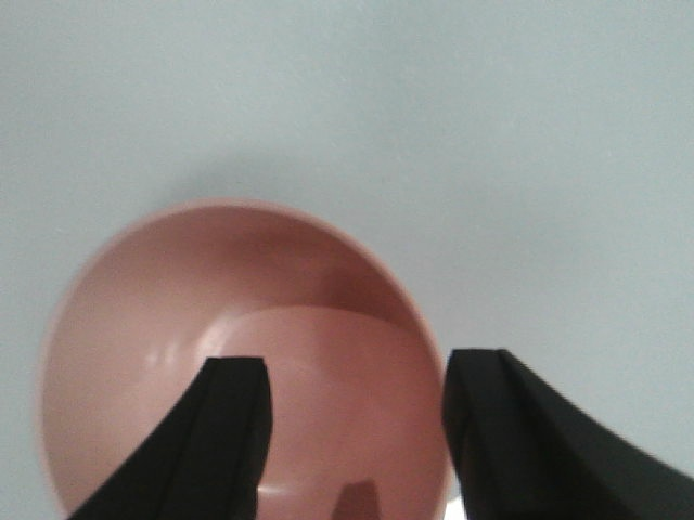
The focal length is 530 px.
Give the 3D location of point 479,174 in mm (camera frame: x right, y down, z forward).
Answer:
(54, -29, 211)

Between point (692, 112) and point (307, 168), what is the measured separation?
0.15 metres

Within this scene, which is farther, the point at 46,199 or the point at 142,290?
the point at 46,199

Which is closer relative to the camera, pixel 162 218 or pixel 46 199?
pixel 162 218

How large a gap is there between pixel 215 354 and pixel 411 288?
82 mm

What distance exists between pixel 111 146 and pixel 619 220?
20.8 cm

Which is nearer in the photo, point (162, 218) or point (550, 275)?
point (162, 218)

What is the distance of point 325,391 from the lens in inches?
8.19

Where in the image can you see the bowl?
(163, 325)

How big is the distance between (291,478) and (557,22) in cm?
20.4

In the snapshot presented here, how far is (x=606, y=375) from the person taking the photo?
0.665ft

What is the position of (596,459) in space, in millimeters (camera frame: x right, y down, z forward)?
(34, 28, 72)

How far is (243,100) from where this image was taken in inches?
8.85

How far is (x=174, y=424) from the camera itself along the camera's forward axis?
8.7 centimetres

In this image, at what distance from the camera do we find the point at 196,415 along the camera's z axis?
8.9 cm

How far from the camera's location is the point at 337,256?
0.577 ft

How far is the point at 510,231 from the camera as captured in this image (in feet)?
0.69

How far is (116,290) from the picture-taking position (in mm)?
181
